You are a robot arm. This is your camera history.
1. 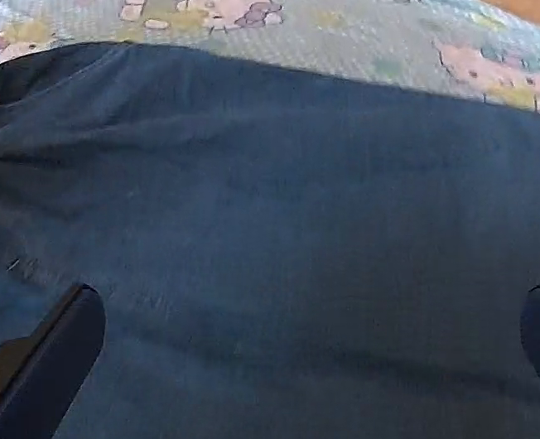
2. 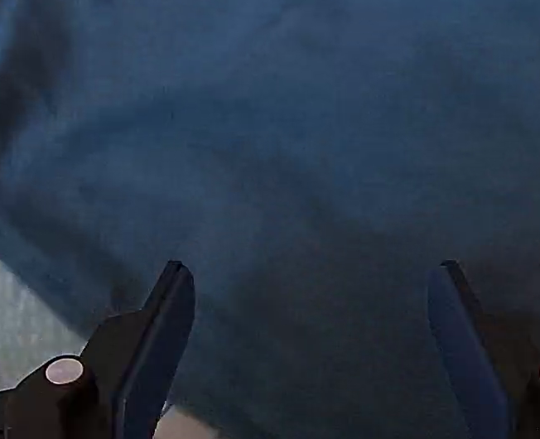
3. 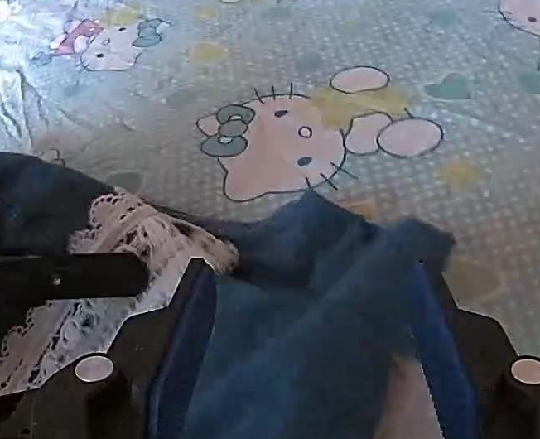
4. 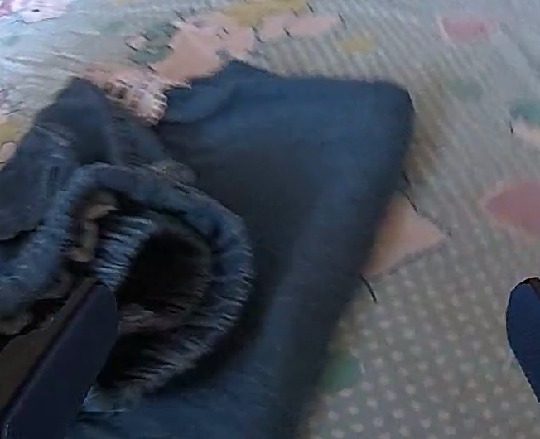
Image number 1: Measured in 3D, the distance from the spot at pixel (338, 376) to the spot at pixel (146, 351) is 7 centimeters.
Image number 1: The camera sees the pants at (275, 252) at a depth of 22 centimeters.
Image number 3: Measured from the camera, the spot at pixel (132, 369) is 8 centimeters away.
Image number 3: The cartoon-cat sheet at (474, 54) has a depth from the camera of 28 centimeters.
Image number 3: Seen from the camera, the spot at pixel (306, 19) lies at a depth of 35 centimeters.
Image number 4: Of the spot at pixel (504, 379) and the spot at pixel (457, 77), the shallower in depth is the spot at pixel (504, 379).
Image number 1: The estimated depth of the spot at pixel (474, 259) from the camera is 23 centimeters.
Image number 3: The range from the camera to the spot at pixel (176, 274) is 21 centimeters.
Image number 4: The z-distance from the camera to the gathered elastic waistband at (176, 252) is 17 centimeters.
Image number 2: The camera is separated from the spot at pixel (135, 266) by 16 centimeters.
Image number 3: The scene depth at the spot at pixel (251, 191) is 27 centimeters.
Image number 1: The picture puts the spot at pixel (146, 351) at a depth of 19 centimeters.
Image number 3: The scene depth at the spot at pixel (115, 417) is 7 centimeters.
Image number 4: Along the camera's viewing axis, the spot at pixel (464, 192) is 20 centimeters out.
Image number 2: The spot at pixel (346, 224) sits 15 centimeters from the camera.
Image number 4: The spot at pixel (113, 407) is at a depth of 16 centimeters.
